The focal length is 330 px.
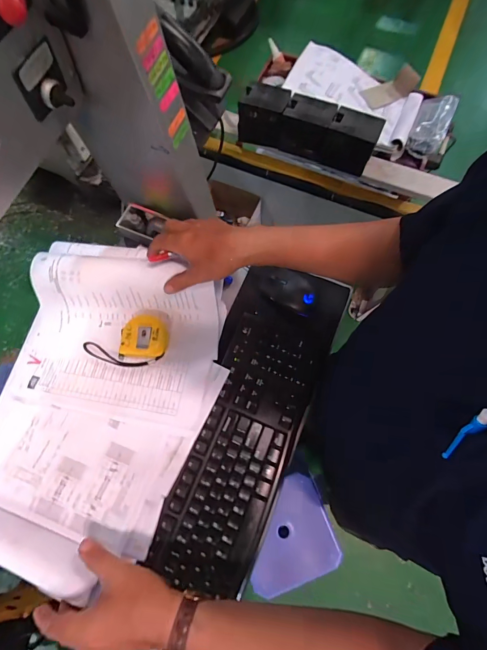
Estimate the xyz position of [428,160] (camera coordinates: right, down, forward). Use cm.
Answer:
(59.1, -52.5, 105.4)

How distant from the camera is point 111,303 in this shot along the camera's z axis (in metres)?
0.535

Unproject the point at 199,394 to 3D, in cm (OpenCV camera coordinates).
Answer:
(-6.8, 10.6, 50.2)

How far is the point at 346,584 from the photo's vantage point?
1.314m

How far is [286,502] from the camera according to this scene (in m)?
0.953

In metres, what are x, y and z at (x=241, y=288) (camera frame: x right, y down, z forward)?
(-0.003, -0.062, 0.555)

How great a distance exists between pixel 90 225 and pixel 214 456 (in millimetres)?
2001

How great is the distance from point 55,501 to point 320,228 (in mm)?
516

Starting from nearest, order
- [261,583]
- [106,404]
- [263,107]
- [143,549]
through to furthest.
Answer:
[143,549]
[106,404]
[261,583]
[263,107]

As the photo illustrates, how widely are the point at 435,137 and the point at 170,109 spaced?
0.973 m

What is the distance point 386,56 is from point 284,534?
9.054ft

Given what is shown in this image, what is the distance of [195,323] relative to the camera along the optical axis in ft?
1.757

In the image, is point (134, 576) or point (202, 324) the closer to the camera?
point (134, 576)

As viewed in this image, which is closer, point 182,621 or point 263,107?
point 182,621

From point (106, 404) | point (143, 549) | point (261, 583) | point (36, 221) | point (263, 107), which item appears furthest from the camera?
point (36, 221)

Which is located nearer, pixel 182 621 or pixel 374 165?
pixel 182 621

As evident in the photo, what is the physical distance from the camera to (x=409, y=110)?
3.503ft

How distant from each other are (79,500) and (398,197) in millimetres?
1241

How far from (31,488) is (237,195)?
1.369 metres

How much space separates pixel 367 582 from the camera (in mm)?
1315

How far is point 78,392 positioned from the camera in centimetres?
50.9

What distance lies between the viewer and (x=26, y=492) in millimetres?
456

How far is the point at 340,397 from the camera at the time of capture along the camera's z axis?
64.1 cm
